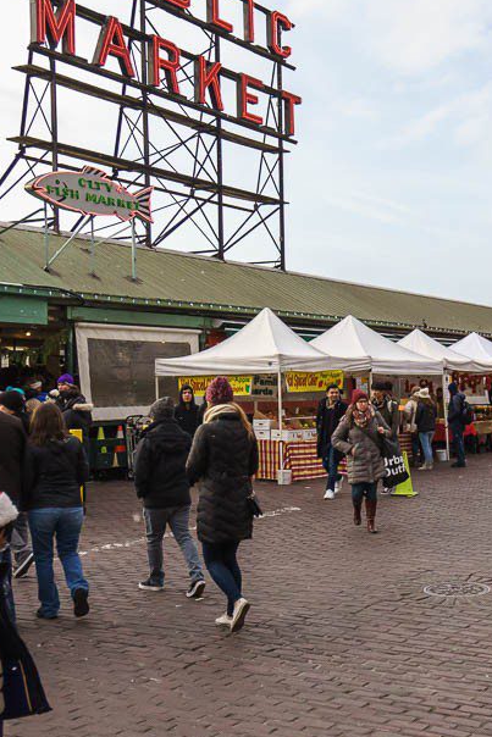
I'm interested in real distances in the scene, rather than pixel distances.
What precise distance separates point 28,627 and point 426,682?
10.8 feet

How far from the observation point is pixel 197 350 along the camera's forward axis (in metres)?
22.5

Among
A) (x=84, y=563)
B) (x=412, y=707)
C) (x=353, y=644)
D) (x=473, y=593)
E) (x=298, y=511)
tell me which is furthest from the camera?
(x=298, y=511)

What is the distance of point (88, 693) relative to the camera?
5.87 meters

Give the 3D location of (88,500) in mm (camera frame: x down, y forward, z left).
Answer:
(2251, 16050, 2680)

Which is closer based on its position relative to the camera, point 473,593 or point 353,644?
point 353,644

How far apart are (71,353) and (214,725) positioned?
14885 mm

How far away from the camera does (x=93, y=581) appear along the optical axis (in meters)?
9.53

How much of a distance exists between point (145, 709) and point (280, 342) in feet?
43.3

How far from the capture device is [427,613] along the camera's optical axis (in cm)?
805

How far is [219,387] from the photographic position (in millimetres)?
8020

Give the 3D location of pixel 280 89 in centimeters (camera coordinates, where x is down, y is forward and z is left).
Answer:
(-992, 3538, -118)

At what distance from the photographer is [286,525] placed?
522 inches

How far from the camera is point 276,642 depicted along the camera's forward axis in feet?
23.4

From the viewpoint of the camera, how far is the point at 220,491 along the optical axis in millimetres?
7490

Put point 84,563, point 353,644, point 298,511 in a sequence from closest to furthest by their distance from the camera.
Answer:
point 353,644 < point 84,563 < point 298,511

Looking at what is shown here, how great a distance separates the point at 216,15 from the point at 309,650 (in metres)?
29.6

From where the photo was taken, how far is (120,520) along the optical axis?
13.8 meters

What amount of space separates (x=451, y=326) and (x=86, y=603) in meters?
28.8

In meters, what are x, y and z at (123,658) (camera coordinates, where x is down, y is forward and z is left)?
(2.07, 6.66, 0.87)

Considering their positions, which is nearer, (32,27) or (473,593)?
(473,593)

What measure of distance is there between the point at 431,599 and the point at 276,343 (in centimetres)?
1010

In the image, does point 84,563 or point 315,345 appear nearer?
point 84,563
